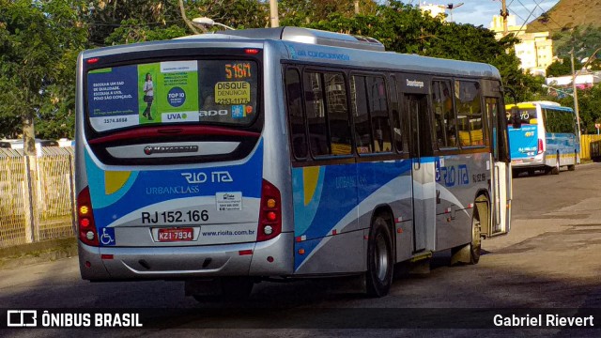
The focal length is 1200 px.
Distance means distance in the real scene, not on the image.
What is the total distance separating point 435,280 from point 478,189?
2710 millimetres

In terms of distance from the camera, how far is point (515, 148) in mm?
54188

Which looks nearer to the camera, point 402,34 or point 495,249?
point 495,249

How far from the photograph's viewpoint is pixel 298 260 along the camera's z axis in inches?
435

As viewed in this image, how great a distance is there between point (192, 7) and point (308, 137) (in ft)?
165

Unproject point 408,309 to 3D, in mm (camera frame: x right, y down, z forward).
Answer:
(1054, 1376, 11758)

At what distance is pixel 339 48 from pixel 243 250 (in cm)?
301

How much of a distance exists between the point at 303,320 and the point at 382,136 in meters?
3.11

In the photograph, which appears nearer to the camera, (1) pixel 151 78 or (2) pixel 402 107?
(1) pixel 151 78

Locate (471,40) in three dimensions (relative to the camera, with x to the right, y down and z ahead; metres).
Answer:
(8.62, -6.45, 60.38)

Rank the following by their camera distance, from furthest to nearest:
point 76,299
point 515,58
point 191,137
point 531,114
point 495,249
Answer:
point 515,58 → point 531,114 → point 495,249 → point 76,299 → point 191,137

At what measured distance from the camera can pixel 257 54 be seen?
1103 centimetres

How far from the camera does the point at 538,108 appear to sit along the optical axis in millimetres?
54000

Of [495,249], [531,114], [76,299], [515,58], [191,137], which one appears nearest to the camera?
[191,137]

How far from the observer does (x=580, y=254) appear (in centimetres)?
1689

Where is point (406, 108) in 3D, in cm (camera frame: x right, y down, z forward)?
(127, -73, 1448)

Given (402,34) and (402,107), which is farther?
(402,34)

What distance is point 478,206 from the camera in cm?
1733

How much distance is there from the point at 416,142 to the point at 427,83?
1.00 metres

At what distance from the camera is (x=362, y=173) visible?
41.9 ft

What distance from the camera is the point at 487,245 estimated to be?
19.9 meters

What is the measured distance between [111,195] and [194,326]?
147 cm

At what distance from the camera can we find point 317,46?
40.2 feet
